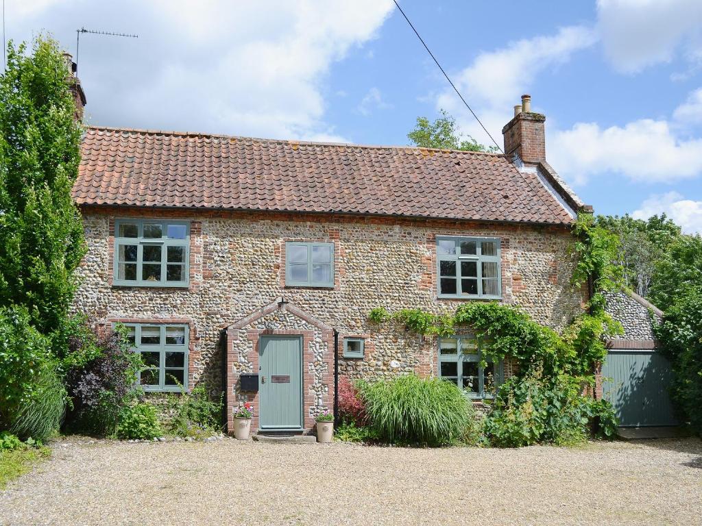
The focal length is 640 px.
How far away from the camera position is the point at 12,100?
40.7ft

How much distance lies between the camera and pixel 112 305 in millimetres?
14289

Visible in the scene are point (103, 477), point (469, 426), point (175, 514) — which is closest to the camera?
point (175, 514)

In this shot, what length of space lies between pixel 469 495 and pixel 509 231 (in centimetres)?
847

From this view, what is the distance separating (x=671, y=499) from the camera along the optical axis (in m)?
9.04

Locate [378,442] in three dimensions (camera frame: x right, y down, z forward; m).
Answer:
(0.59, 3.81, 13.59)

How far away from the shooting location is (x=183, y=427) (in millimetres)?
13602

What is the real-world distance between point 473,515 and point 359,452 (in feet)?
14.9

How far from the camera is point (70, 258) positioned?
1273 cm

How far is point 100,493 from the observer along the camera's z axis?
8469mm

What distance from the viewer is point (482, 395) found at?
15141 mm

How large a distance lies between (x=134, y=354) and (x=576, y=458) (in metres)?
9.25

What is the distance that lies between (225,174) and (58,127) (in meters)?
4.31

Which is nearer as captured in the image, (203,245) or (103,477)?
(103,477)

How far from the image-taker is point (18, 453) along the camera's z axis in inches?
412

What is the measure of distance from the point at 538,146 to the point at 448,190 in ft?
11.5

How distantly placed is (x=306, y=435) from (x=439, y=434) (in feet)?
9.29

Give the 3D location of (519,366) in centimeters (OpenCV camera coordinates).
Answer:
(402, 248, 1526)

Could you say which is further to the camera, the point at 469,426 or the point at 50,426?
the point at 469,426

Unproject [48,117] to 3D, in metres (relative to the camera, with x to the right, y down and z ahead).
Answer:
(-5.95, -2.87, 12.58)

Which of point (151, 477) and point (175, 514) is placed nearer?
point (175, 514)

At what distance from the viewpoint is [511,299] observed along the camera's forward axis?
15.8m

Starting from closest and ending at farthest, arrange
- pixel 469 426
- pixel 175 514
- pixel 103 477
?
1. pixel 175 514
2. pixel 103 477
3. pixel 469 426
